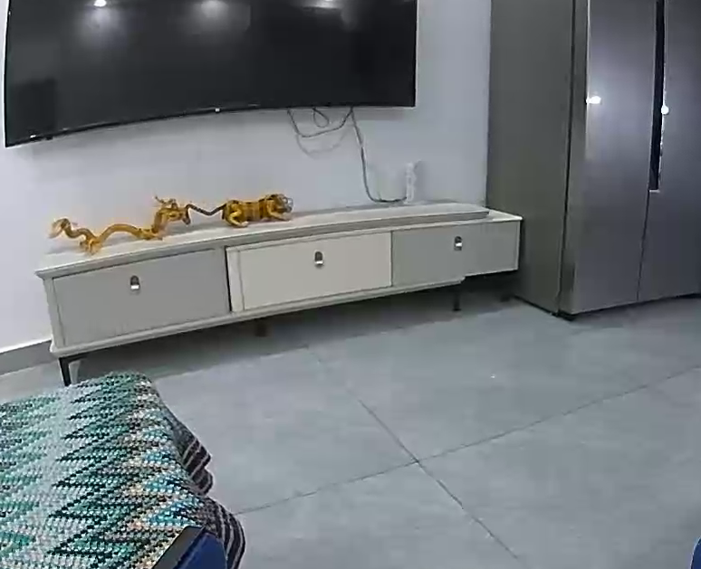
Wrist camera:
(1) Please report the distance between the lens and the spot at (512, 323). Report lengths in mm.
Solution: Around 2057 mm
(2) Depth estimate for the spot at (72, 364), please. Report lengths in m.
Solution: Around 1.856 m
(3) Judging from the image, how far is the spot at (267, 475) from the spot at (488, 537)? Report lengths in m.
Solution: Around 0.508 m
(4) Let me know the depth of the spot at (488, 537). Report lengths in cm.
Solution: Around 93.3 cm
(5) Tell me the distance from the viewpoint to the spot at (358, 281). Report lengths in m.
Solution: Around 2.014 m
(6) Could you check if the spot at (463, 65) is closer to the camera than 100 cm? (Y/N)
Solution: N
